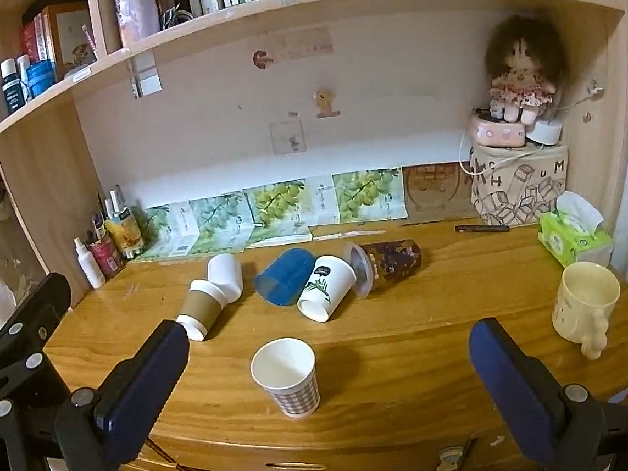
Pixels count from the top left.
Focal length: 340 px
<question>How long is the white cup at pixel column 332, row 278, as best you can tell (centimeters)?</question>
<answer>Best guess, 10.3 centimeters.</answer>
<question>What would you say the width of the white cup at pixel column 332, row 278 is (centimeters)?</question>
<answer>About 5.9 centimeters, judging by the image.</answer>
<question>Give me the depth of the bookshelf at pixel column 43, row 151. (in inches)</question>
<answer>22.0 inches, roughly.</answer>
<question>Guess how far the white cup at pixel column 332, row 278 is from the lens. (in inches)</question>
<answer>Somewhere near 19.8 inches.</answer>
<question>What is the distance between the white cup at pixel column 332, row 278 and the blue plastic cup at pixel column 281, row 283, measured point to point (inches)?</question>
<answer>Straight line: 3.3 inches.</answer>
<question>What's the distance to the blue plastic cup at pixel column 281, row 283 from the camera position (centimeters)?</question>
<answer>Maybe 52.6 centimeters.</answer>
